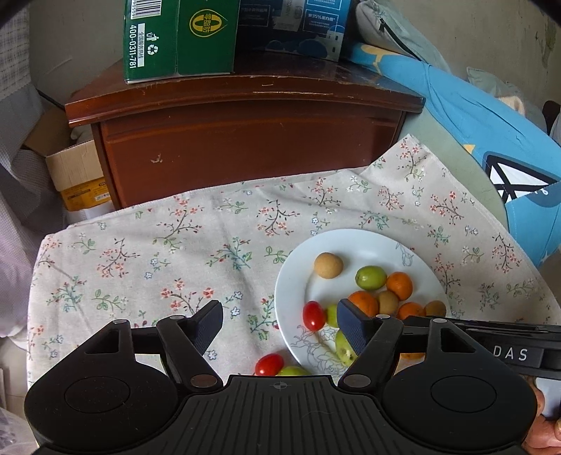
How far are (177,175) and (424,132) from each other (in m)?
0.388

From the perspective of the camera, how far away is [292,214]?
1.107 ft

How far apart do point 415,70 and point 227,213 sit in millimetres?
397

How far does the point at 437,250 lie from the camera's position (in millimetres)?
343

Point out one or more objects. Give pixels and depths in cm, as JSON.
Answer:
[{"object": "red tomato", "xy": [269, 364], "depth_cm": 20.3}, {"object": "plate", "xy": [365, 242], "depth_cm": 31.8}]

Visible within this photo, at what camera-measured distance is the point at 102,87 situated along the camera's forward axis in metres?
0.202

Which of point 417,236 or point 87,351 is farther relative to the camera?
point 417,236

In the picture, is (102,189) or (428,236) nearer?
(428,236)

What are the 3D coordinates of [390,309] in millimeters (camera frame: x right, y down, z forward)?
(111, 69, 244)

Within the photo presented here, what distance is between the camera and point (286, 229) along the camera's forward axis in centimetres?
32.8

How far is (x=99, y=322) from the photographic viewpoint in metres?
0.211

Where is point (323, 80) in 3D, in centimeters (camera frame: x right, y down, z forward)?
(4.9, -19.1, 26.5)

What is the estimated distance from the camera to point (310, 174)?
1.294 ft

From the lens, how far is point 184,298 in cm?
24.8

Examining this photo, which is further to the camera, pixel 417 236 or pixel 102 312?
pixel 417 236

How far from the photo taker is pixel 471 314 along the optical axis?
0.884 feet

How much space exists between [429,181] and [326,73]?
0.228m

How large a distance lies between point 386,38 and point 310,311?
481mm
